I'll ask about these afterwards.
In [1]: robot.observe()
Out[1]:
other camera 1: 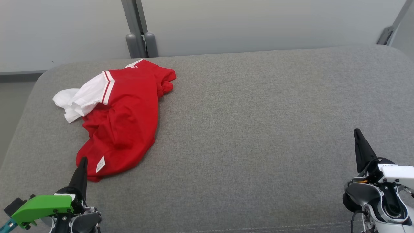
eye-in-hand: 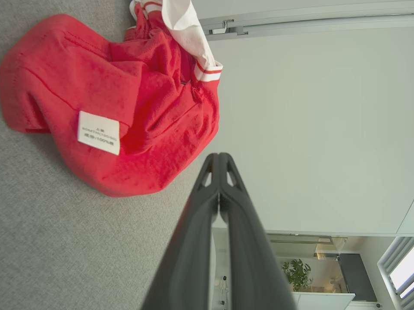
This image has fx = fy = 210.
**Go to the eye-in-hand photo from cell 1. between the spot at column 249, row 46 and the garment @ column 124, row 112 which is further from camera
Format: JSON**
{"estimate": "spot at column 249, row 46"}

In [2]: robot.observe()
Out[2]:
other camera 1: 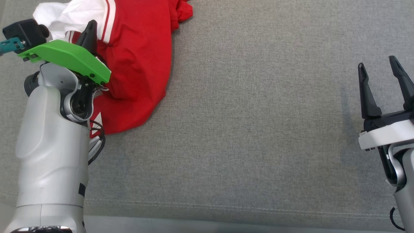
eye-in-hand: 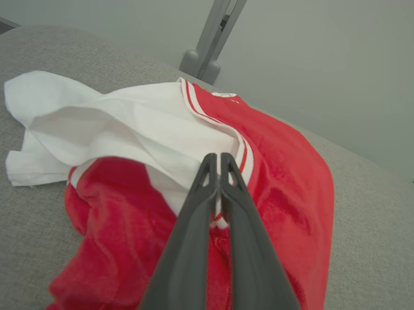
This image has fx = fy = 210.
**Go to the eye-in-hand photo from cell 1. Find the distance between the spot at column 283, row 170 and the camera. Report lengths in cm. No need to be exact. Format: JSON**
{"estimate_cm": 86}

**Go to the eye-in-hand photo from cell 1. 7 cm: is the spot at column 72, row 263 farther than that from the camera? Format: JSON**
{"estimate": true}

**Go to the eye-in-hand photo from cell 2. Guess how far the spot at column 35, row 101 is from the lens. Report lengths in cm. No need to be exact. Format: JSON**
{"estimate_cm": 17}

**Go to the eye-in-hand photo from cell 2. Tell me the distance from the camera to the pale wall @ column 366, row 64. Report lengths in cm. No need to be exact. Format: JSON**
{"estimate_cm": 49}

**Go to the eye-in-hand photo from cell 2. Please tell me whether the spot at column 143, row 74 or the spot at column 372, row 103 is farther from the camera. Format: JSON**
{"estimate": "spot at column 372, row 103"}

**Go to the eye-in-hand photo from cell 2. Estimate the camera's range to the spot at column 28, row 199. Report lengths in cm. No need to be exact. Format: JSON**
{"estimate_cm": 14}

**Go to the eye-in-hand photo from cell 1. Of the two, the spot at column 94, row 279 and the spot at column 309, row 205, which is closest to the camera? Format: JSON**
{"estimate": "spot at column 94, row 279"}

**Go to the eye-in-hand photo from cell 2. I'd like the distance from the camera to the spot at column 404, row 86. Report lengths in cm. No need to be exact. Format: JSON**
{"estimate_cm": 51}

